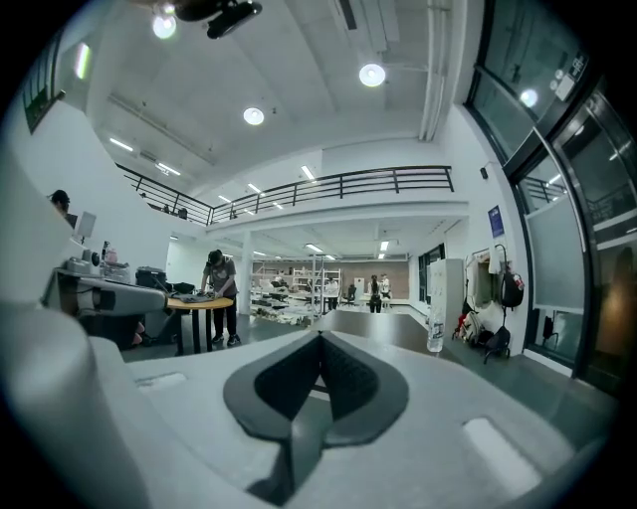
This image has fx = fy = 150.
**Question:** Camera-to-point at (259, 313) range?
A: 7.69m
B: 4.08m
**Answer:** B

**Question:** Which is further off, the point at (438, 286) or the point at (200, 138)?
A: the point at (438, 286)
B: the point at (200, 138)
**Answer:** B

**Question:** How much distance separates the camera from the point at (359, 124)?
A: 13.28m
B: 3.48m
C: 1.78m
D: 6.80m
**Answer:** B

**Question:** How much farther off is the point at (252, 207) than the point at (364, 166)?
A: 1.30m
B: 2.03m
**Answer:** A

